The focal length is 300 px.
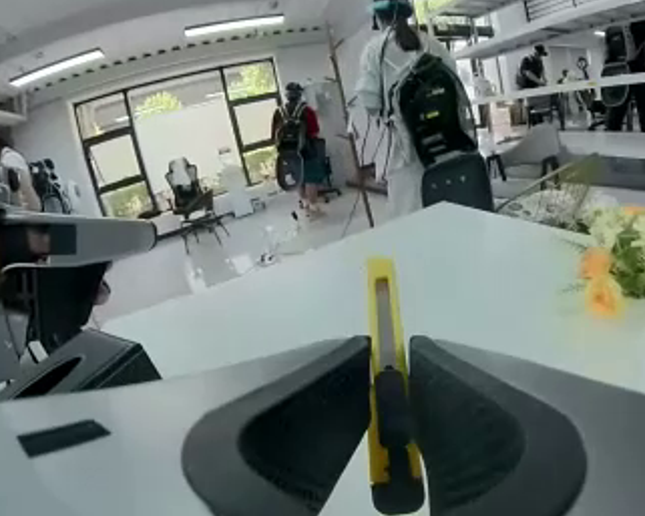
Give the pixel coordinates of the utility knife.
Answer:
(382, 382)

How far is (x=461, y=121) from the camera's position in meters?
1.008

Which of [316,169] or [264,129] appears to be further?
[264,129]

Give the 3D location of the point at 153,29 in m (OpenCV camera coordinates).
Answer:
(-2.427, -2.855, 3.262)

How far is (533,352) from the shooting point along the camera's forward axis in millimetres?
245

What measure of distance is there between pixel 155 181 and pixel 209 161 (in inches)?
39.94

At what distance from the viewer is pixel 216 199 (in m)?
5.081

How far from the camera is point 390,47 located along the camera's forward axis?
0.982m

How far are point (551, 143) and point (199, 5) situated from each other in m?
3.585

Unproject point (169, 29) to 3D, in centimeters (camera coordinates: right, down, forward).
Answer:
(-227.6, -296.4, 340.6)

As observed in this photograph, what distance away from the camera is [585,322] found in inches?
9.38

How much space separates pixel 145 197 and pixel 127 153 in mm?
811

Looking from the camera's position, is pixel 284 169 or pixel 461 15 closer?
pixel 461 15

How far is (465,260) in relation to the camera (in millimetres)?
438

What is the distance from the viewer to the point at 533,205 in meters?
1.153

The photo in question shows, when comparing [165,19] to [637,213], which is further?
[165,19]

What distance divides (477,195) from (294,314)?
920 mm

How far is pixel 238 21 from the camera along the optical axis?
2915mm
